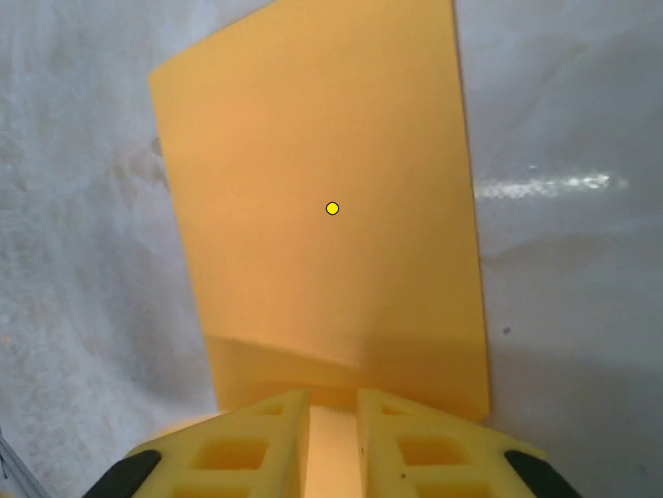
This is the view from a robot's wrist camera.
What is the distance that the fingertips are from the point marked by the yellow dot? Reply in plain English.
The fingertips are 4.7 centimetres from the point marked by the yellow dot.
